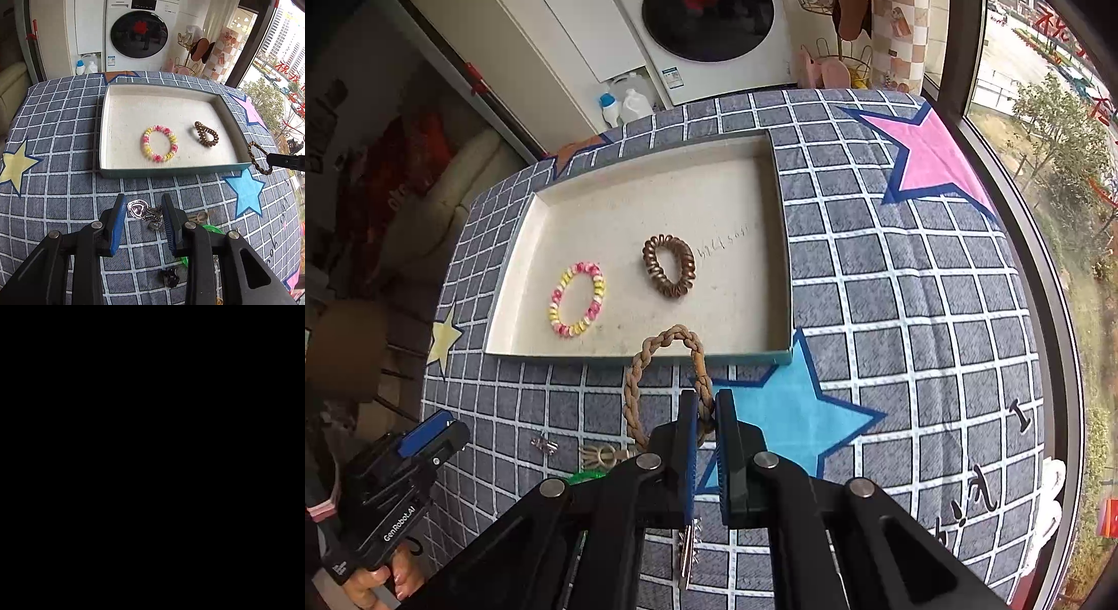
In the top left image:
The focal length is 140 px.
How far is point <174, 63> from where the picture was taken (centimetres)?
approximately 128.2 centimetres
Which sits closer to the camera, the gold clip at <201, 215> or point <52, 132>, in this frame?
the gold clip at <201, 215>
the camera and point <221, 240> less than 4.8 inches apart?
yes
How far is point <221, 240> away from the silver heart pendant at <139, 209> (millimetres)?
approximately 78 millimetres
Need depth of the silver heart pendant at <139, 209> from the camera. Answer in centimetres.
approximately 12.2 centimetres
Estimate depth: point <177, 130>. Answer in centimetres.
approximately 28.6 centimetres
